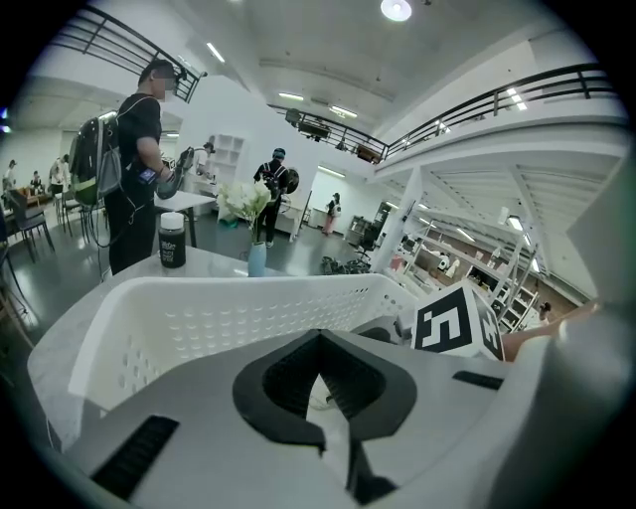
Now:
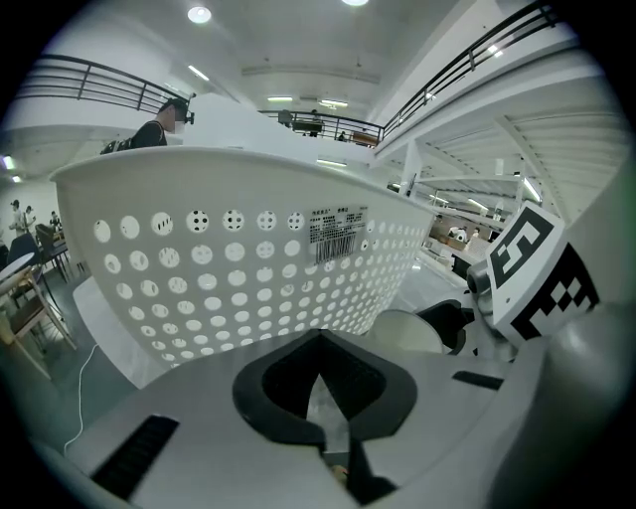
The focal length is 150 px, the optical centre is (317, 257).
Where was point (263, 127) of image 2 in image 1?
[270, 123]
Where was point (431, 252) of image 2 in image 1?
[416, 277]
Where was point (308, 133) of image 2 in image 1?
[313, 137]
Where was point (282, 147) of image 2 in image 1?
[285, 147]
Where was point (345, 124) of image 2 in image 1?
[351, 135]
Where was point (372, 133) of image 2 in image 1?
[376, 149]
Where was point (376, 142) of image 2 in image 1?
[378, 159]
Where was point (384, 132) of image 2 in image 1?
[388, 151]
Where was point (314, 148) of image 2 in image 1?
[317, 154]
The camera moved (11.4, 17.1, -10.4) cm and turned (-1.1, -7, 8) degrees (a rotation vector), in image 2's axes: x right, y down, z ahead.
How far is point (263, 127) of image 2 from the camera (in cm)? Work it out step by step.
Same point in image 1: (270, 123)
Lens distortion: too large to triangulate
Depth ~ 274.8 cm
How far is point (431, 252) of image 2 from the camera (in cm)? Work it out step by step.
Same point in image 1: (416, 277)
Lens distortion: too large to triangulate
Depth ~ 261.6 cm
